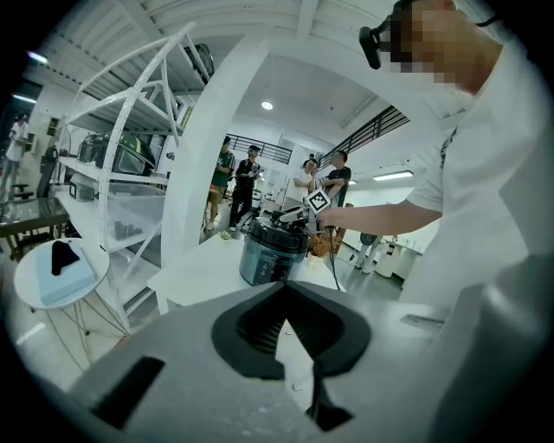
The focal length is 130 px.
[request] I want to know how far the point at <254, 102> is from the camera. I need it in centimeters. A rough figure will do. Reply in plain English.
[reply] Along the camera's viewing axis, the point at <254, 102> is 467 centimetres out.
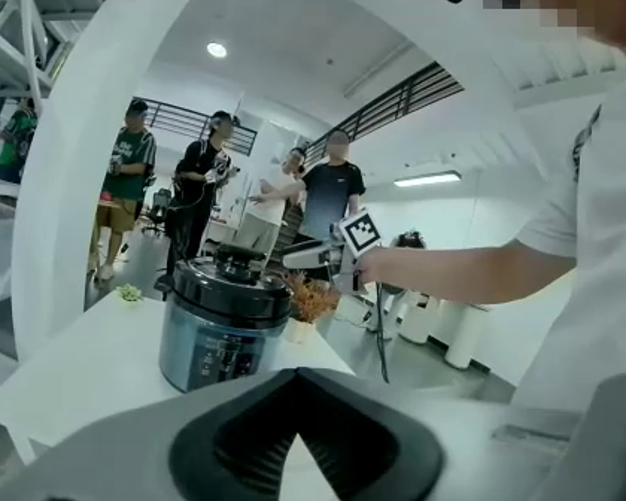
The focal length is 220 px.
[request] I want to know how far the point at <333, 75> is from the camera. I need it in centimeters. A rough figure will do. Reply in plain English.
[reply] Along the camera's viewing axis, the point at <333, 75> is 513 centimetres out.
